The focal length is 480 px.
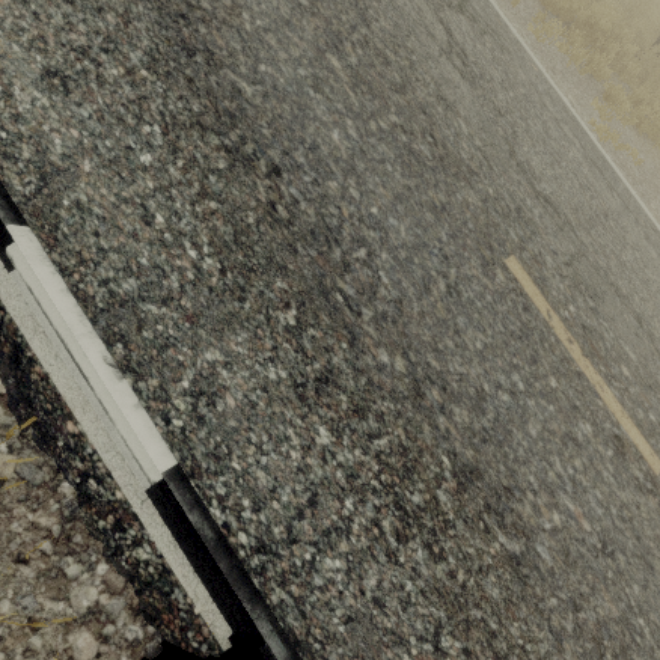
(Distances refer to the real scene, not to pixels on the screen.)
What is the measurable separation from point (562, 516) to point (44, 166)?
402 cm

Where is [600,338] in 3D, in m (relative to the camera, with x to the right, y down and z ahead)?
(2.46, 0.11, 4.73)

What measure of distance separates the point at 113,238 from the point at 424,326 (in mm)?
2151

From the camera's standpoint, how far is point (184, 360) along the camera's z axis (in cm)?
257

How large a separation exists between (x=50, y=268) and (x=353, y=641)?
7.44 feet

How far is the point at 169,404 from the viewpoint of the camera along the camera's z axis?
2433 millimetres

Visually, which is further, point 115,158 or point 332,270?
point 332,270

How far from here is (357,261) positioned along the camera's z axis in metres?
3.52

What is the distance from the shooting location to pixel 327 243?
3.45 meters

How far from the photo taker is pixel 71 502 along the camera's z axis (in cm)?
212

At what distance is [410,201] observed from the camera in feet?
13.5

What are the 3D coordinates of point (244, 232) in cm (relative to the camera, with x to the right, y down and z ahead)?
(-56, -61, 313)

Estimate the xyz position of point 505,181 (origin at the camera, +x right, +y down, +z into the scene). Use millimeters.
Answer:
(1677, -1411, 5068)

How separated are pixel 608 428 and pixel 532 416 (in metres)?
0.89

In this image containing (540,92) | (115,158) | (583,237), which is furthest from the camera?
(540,92)

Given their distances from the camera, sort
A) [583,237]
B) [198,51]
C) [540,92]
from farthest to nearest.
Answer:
[540,92], [583,237], [198,51]

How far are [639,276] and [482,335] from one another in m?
3.01

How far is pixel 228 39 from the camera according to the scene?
3.82 meters

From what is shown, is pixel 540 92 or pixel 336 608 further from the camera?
pixel 540 92

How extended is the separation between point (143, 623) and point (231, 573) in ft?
3.18

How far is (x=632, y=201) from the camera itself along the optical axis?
6.78 m

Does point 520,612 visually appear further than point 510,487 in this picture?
No

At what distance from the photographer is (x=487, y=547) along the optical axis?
9.97 ft
